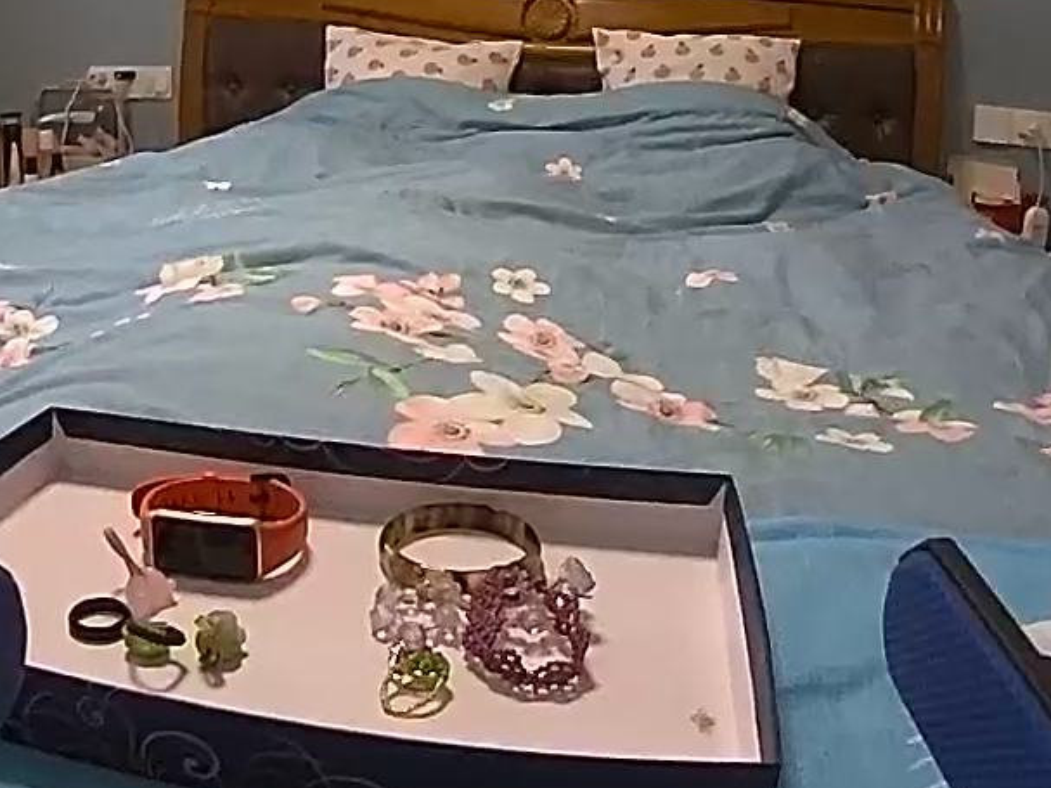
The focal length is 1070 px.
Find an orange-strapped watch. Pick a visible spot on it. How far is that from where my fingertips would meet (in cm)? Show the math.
Where the fingertips would meet: pixel (457, 561), depth ≈ 12.9 cm
Orange-strapped watch: pixel (206, 525), depth ≈ 37.1 cm
Ahead = object depth − fingertip depth = 37.1 − 12.9 = 24.2 cm
Right of the fingertips ≈ -8.9 cm
Down from the fingertips ≈ 5.7 cm
Distance = √(ahead² + right² + down²) = √(24.2² + (-8.9)² + 5.7²) = 26.4 cm
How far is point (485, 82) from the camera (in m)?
2.260
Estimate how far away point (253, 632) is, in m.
0.344
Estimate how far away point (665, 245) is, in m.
1.424
